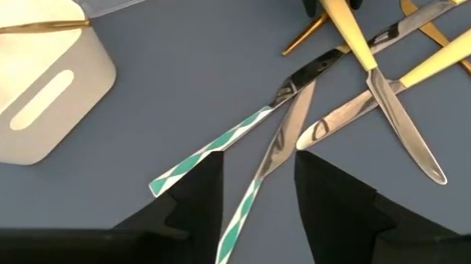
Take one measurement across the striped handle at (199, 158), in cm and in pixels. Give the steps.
True size ≈ 12.2 cm
Endpoints: (151, 191), (273, 110)
Size in the image = √((273 - 151)² + (191 - 110)²) = 146 px
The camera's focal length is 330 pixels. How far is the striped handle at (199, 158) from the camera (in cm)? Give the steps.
Distance = focal length · true size / size in the image = 330 · 12.2 / 146 = 27.6 cm
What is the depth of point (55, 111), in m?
0.253
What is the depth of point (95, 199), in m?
0.268
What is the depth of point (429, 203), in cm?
24.6
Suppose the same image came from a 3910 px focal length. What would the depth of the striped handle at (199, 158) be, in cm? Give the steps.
Distance = focal length · true size / size in the image = 3910 · 12.2 / 146 = 326.7 cm
